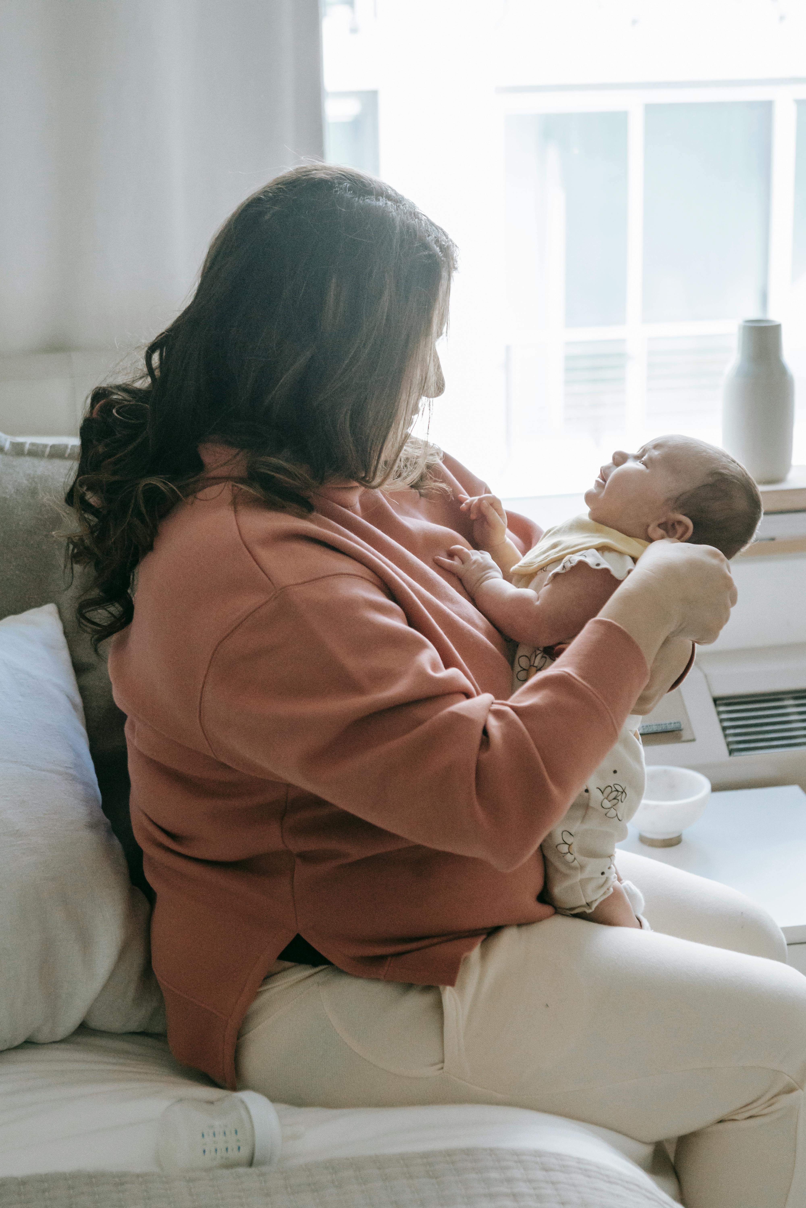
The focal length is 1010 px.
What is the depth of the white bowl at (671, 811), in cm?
164.6
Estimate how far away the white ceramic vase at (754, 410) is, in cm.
196.6
